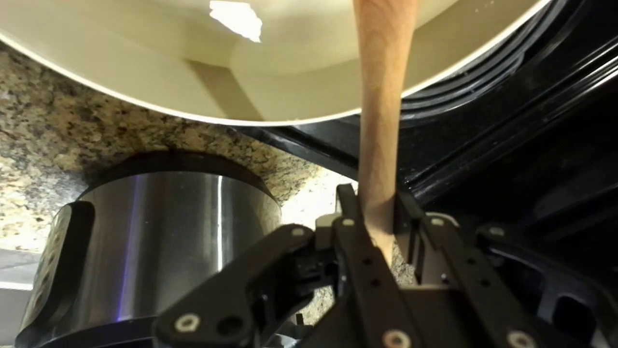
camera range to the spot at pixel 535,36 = 256 mm
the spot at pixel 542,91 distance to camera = 315 mm
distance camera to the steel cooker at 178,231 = 307 mm
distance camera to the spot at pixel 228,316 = 85 mm
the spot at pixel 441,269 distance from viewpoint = 104 mm
